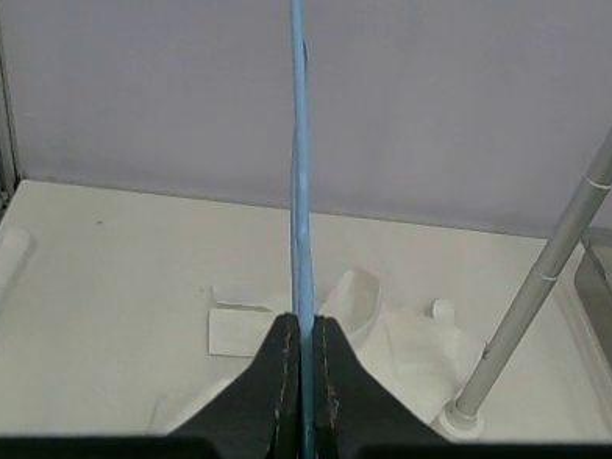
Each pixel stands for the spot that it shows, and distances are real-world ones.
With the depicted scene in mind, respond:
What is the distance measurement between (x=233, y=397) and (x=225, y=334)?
0.646 meters

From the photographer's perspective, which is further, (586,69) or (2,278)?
(586,69)

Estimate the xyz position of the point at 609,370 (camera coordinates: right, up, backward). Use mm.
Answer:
(409, -190, -799)

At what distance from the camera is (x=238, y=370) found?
2.262ft

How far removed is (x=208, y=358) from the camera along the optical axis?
695 mm

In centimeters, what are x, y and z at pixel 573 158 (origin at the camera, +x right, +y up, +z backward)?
(41.6, 11.0, -93.9)

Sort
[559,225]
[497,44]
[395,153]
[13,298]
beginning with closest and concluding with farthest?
1. [559,225]
2. [13,298]
3. [497,44]
4. [395,153]

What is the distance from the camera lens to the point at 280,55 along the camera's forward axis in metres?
0.805

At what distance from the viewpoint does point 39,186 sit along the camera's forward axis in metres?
0.872

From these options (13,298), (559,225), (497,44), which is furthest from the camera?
(497,44)

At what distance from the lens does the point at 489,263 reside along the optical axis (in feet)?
3.057

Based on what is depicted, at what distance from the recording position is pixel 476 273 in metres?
0.906

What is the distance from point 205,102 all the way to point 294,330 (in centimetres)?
75.2

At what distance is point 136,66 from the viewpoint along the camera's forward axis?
80.4cm

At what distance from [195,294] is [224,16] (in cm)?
34.8

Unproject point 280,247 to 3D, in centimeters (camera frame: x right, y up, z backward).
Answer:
(-3.6, -2.6, -86.9)

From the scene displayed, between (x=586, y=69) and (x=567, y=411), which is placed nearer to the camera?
(x=567, y=411)

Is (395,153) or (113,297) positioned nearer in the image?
(113,297)

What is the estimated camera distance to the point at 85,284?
745 mm

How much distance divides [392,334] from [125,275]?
34.8 cm

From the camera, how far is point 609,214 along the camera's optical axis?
40.19 inches

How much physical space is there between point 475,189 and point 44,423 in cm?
69.5

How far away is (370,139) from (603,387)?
46.3 cm
